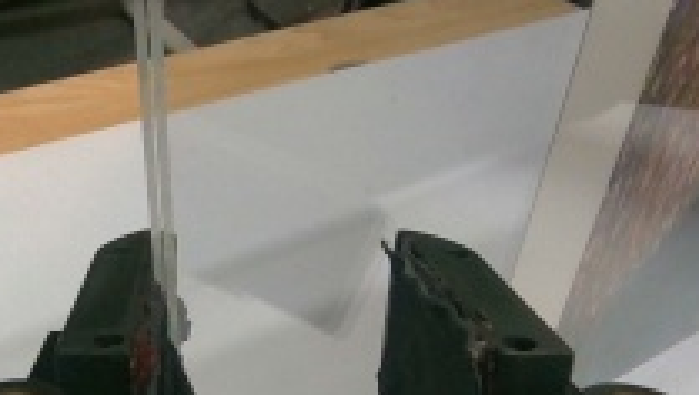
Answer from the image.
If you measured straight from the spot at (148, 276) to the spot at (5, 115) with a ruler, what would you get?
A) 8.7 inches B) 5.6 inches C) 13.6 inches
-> C
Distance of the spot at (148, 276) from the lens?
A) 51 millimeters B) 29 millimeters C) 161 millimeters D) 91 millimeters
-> D
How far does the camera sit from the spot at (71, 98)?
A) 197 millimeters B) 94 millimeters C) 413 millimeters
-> C
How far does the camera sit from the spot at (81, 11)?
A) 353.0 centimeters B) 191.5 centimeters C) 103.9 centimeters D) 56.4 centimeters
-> B
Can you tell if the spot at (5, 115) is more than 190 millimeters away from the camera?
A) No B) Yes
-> B
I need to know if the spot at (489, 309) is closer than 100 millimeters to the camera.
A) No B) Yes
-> B
